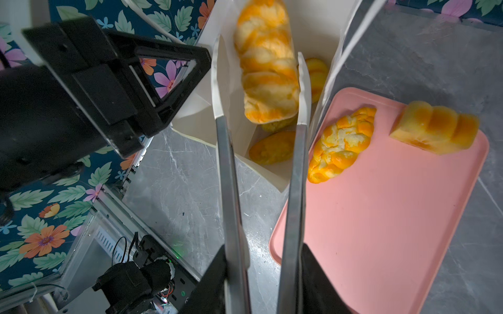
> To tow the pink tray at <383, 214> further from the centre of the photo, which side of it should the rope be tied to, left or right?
right
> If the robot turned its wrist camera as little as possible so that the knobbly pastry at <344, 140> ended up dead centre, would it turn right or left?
right
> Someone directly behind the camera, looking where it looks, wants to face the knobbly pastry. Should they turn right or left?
right
